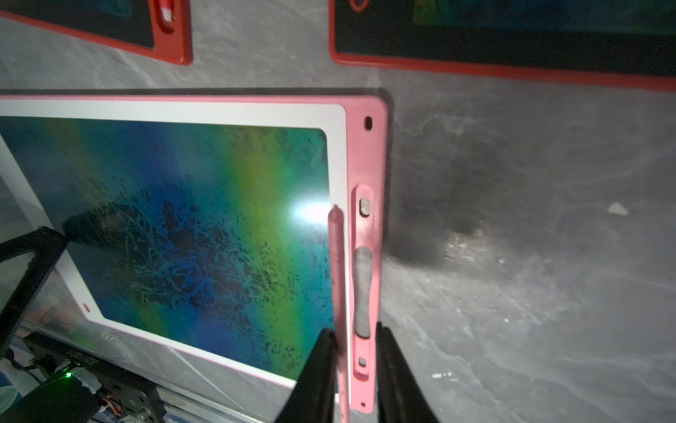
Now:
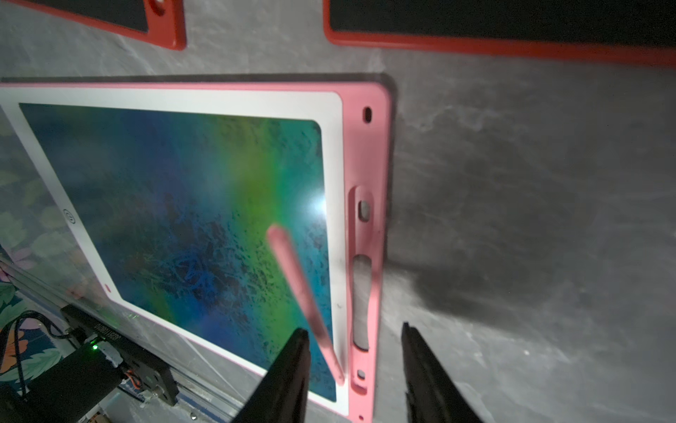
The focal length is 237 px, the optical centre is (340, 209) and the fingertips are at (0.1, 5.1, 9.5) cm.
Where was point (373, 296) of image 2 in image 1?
[373, 285]
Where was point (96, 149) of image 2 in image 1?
[85, 161]
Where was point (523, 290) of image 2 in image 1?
[501, 265]
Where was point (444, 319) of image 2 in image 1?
[436, 298]
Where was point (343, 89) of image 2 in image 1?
[346, 101]
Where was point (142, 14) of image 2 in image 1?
[149, 32]
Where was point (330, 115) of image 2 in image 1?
[335, 124]
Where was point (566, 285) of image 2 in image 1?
[534, 258]
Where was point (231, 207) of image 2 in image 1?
[235, 211]
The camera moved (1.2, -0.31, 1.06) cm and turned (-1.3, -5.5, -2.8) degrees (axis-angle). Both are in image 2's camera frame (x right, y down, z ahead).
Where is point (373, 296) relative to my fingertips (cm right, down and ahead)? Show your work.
In image 1: (373, 285)
Lens distortion: small
With the camera's turn undone = (373, 285) rotated by (1.3, 5.5, 2.8) degrees = (393, 282)
Disparity in x = 393 - 373 = 20 px
Pixels from centre = 393 - 340 = 53 px
Depth = (focal length · move right - pixels from centre · move ahead) / disparity = (237 · 1.2 - 53 · 1.06) / 20 = (284.4 - 56.18) / 20 = 228.22 / 20 = 11.4 cm
Right of the camera ≈ 1.6 cm
Down from the camera ≈ 3.9 cm
From the fingertips = (right, down, depth) - fingertips = (1.6, 3.9, 11.4) - (0.1, 5.1, 9.5) = (1.5, -1.2, 1.9) cm
Is that point where the fingertips would close? no
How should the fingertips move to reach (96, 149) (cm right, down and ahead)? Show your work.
In image 1: (85, 161)
Lens distortion: small
With the camera's turn undone = (85, 161) rotated by (1.3, 5.5, 2.8) degrees = (131, 149)
Disparity in x = 131 - 96 = 35 px
Pixels from centre = 131 - 340 = -209 px
Depth = (focal length · move right - pixels from centre · move ahead) / disparity = (237 · 1.2 - (-209) · 1.06) / 35 = (284.4 - (-221.54)) / 35 = 505.94 / 35 = 14.5 cm
Right of the camera ≈ -15.0 cm
Down from the camera ≈ -3.4 cm
From the fingertips = (right, down, depth) - fingertips = (-15.0, -3.4, 14.5) - (0.1, 5.1, 9.5) = (-15.1, -8.5, 5.0) cm
Is that point where the fingertips would close? no
